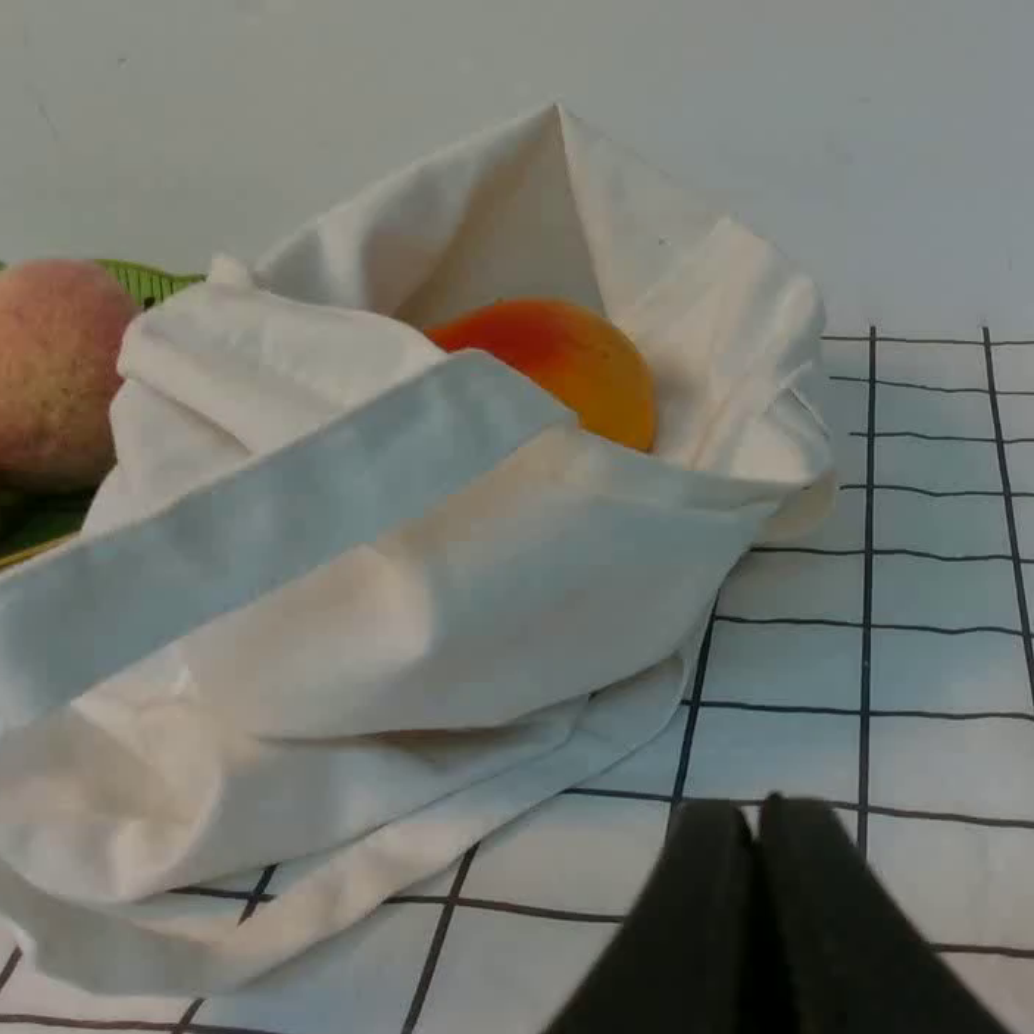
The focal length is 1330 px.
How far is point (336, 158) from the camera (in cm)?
54.8
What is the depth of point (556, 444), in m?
0.296
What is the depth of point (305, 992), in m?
0.300
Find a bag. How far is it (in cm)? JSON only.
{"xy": [328, 618], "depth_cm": 29.9}
